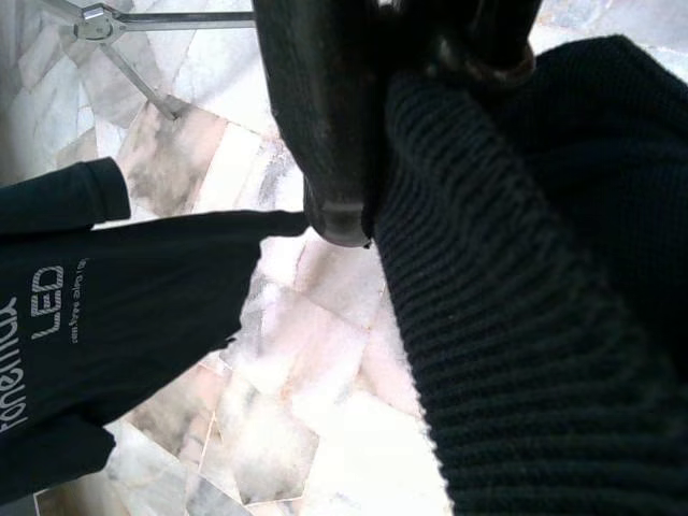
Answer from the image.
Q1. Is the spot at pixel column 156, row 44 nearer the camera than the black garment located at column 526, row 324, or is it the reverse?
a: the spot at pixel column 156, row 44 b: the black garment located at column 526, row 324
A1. b

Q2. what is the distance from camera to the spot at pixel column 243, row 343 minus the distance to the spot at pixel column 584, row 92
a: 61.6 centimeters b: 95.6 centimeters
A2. b

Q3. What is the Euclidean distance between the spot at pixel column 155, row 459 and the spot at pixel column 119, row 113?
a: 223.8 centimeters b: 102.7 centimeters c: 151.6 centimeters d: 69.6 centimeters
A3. b

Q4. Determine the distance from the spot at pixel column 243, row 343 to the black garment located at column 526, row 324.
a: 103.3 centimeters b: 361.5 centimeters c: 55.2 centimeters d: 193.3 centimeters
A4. a

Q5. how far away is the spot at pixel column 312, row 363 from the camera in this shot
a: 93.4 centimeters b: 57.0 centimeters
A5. a

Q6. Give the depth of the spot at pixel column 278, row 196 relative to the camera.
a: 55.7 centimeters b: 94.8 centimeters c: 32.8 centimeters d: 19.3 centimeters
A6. b

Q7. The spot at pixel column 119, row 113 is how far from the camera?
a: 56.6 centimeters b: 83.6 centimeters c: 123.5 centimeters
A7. c

